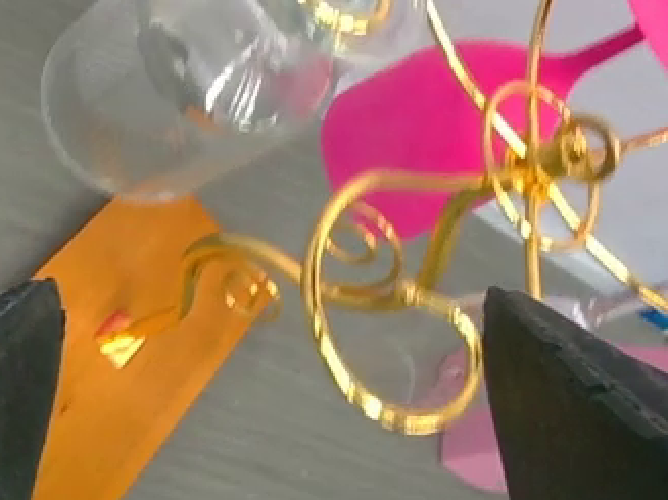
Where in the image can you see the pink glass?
[419, 121]

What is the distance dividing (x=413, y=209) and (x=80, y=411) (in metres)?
0.215

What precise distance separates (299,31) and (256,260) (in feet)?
1.250

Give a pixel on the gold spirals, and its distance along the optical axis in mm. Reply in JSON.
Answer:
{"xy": [532, 141], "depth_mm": 283}

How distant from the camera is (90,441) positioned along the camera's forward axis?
0.478 metres

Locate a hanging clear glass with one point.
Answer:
[186, 70]

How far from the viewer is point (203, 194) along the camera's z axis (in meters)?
0.595

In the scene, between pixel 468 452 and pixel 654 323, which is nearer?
pixel 468 452

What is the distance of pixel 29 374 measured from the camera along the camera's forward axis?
130 millimetres

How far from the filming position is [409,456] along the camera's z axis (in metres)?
0.664

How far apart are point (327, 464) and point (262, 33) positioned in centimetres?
44.2

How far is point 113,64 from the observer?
0.795 ft

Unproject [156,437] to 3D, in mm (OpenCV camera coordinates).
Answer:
(-102, 107, 506)

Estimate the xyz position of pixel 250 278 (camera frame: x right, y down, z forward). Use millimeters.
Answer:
(-56, 18, 578)

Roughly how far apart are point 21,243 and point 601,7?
397 mm

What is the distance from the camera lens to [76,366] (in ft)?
1.583

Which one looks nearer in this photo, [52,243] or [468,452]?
[52,243]

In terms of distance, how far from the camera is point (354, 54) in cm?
22.4

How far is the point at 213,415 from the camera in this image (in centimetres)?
55.9

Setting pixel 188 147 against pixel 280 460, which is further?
pixel 280 460
